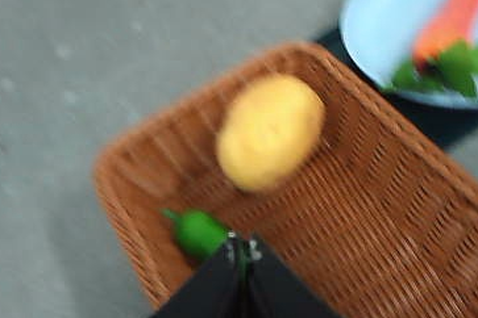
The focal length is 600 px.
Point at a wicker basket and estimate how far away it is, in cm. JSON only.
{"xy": [410, 249], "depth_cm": 38.9}
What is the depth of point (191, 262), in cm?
40.2
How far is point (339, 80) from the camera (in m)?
0.423
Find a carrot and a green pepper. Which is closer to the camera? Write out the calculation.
Carrot: at (451, 25), depth ≈ 47.7 cm
Green pepper: at (199, 233), depth ≈ 39.3 cm
Comparison: 39.3 < 47.7
Closer: green pepper
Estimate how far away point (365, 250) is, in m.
0.395
